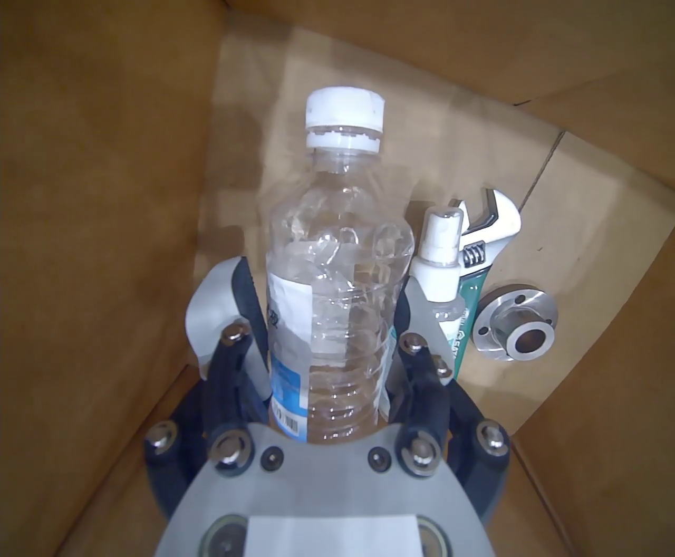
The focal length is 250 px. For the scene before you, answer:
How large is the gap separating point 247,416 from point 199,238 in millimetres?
123

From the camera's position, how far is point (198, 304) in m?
0.102

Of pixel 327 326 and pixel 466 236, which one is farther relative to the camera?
pixel 466 236

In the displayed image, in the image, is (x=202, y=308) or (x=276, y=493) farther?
(x=202, y=308)

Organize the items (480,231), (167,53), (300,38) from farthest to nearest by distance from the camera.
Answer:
1. (480,231)
2. (300,38)
3. (167,53)

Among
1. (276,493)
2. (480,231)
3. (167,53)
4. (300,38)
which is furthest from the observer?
(480,231)

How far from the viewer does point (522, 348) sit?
160 millimetres

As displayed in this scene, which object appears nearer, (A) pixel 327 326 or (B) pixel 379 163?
(A) pixel 327 326

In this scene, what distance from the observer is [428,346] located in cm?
9.4

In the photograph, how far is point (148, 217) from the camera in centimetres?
11.0

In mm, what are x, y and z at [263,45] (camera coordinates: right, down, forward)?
(-32, -116, 118)

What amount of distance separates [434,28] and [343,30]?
1.71 inches

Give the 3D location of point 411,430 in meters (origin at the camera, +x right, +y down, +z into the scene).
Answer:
(0.021, 0.037, 0.061)

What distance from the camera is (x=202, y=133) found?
12.9 centimetres

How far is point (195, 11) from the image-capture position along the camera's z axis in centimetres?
9.4

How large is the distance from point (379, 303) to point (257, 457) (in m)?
0.068

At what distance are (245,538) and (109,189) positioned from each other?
0.110 metres

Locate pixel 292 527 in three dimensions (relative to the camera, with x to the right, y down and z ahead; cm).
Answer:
(-0.7, 4.8, 4.6)

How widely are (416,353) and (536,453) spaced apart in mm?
218

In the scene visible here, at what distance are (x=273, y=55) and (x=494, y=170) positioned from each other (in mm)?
132

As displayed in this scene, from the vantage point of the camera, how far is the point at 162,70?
0.090 meters

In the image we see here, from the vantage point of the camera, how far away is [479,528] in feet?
0.151

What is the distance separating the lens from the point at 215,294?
4.10 inches
